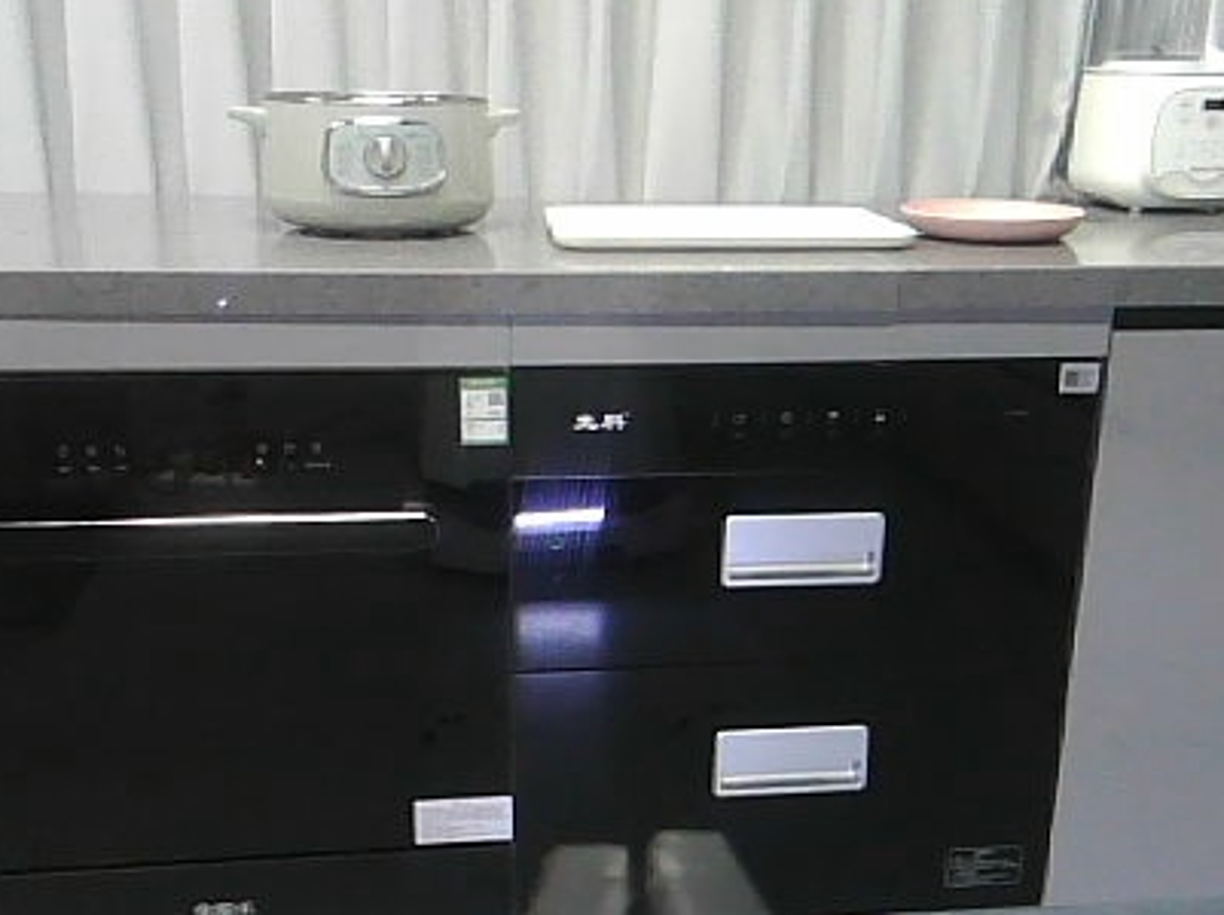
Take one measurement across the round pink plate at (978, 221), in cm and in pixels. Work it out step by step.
Real size ≈ 17.9 cm
Opposite edges: (905, 221), (1079, 221)
Apparent size = 1079 - 905 = 174 px
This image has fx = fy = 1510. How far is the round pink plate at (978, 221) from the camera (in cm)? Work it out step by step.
Distance from the camera = focal length * real size / apparent size = 1510 * 17.9 / 174 = 155.3 cm
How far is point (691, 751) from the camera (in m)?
1.575
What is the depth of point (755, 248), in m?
1.530
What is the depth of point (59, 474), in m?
1.386
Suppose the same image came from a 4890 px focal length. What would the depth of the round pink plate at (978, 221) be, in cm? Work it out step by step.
Distance from the camera = focal length * real size / apparent size = 4890 * 17.9 / 174 = 503.1 cm
